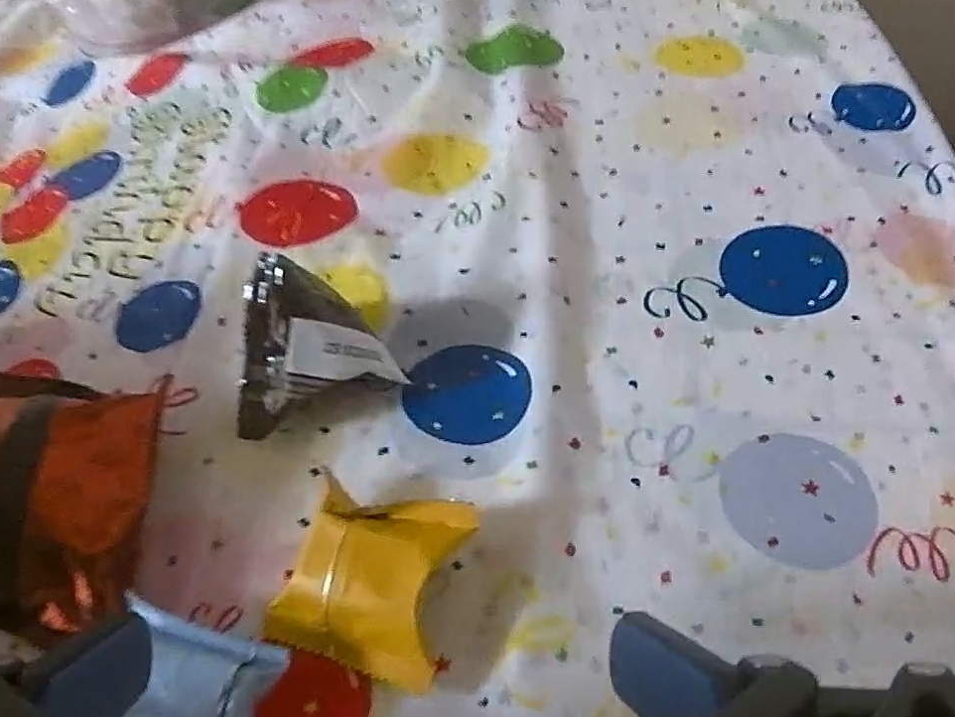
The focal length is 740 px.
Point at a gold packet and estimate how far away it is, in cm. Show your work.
Pixel: (371, 579)
Edges: (345, 664), (390, 505)
Span in the image = √((390 - 345)² + (664 - 505)²) = 165 px
Actual span ≈ 4.9 cm
Depth = focal length · actual span / span in the image = 740 · 4.9 / 165 = 22.0 cm
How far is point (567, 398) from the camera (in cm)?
23.7
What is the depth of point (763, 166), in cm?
26.5
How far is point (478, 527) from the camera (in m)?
0.22
